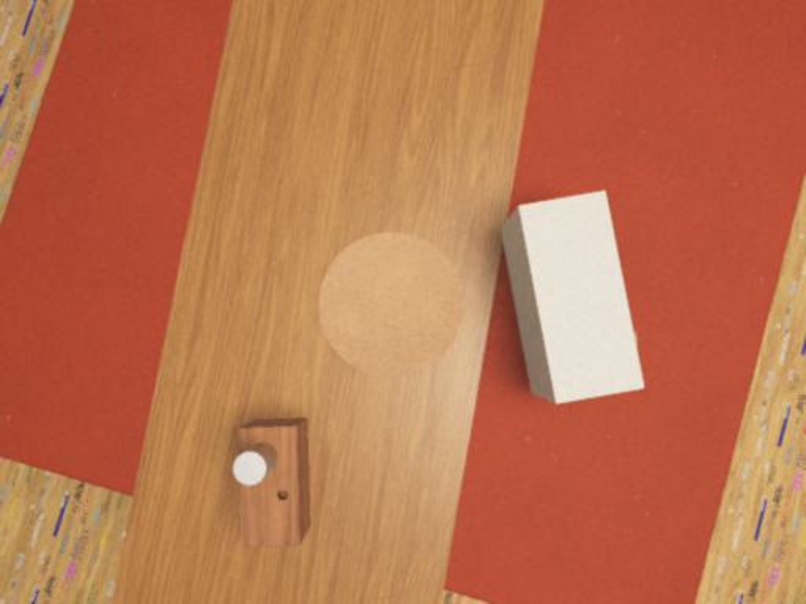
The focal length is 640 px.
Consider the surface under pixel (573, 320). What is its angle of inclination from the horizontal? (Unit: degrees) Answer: 0
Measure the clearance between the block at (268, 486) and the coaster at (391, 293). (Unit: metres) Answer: 0.048
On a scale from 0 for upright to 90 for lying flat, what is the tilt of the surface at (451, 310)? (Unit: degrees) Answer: 90
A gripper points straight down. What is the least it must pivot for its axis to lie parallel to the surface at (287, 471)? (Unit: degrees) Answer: 90
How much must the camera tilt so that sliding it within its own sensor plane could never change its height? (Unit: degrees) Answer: 4
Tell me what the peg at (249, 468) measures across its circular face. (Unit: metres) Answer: 0.019
